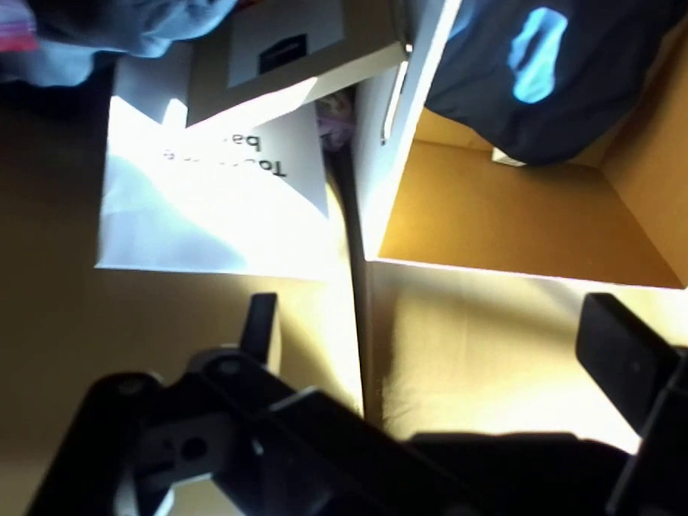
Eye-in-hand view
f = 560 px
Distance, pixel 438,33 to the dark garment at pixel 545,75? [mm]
251 mm
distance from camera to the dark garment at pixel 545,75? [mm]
619 mm
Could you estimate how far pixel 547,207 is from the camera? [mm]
709 mm
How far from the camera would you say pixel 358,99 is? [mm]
643 mm
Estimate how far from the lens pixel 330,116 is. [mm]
658 mm
